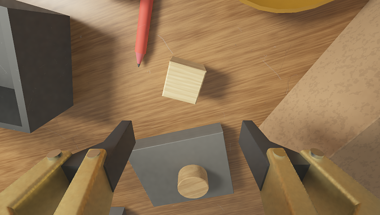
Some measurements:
Which of the cube at x=184, y=80 and the cylinder at x=192, y=181 is at the front, depth-wise? Answer in a sentence. Looking at the cube at x=184, y=80 and the cylinder at x=192, y=181, the camera sits closer to the cube.
The point at x=132, y=27 and the point at x=180, y=126: which one is nearer to the camera? Answer in a sentence. Of the point at x=132, y=27 and the point at x=180, y=126, the camera is closer to the point at x=132, y=27.
the depth at the point at x=100, y=32, in centimetres? Roughly is fine. Answer in a sentence. From where the picture was taken, the point at x=100, y=32 is about 18 centimeters away.
Which lies at a shorter distance from the camera: the box at x=178, y=153 or the point at x=320, y=94? Answer in a sentence. Checking the box at x=178, y=153 against the point at x=320, y=94, the one with less depth is the point at x=320, y=94.
Next: the point at x=127, y=207 or the point at x=212, y=113, which is closer to the camera? Answer in a sentence. In this photo, of the point at x=127, y=207 and the point at x=212, y=113, the one closer to the camera is the point at x=212, y=113.
